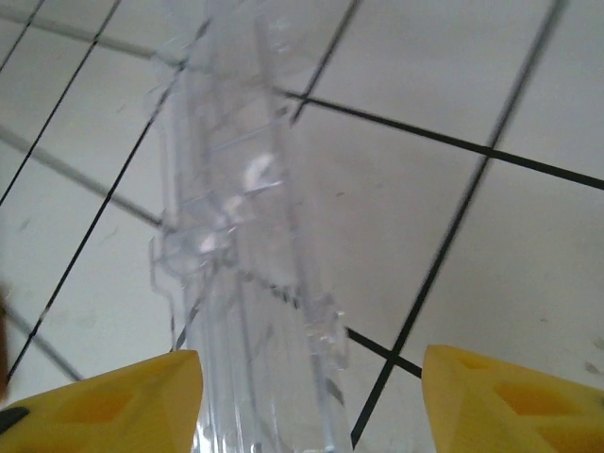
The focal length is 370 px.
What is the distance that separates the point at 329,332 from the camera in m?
0.168

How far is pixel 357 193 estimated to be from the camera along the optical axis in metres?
0.181

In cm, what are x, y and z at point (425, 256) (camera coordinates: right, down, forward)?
(5.4, 1.1, 16.3)

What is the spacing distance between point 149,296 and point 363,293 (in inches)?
4.74

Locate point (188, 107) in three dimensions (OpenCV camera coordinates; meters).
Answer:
(-0.072, -0.078, 0.235)

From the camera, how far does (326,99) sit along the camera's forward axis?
0.201 m

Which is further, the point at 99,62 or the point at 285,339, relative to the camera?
the point at 99,62

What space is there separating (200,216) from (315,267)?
0.075m

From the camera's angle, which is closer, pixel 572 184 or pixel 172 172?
pixel 572 184

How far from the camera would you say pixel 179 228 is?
0.213 m

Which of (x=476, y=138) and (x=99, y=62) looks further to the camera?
(x=99, y=62)

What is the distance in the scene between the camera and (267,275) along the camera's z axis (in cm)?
18.6

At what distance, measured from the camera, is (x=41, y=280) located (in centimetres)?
24.2

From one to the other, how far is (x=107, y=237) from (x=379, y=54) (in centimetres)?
19.3

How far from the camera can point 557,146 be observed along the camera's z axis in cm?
15.6

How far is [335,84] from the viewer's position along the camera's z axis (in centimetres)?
20.1

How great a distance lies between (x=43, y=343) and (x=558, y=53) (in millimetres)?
318

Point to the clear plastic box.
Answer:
(236,237)
